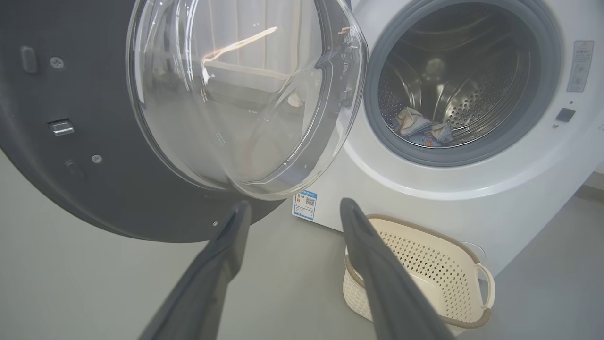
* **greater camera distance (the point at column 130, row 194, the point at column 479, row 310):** The point at column 479, row 310
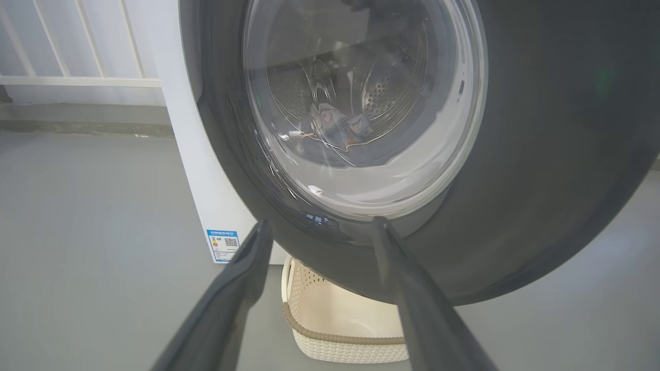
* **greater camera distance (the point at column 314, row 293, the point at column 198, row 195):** The point at column 314, row 293
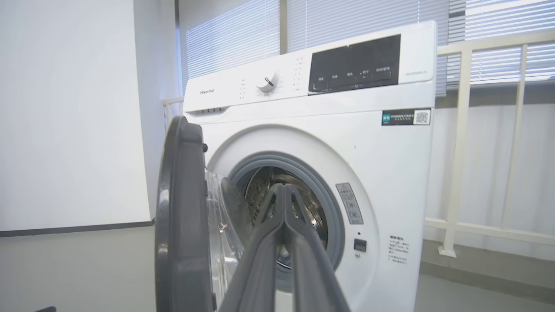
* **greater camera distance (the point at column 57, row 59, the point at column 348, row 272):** The point at column 57, row 59
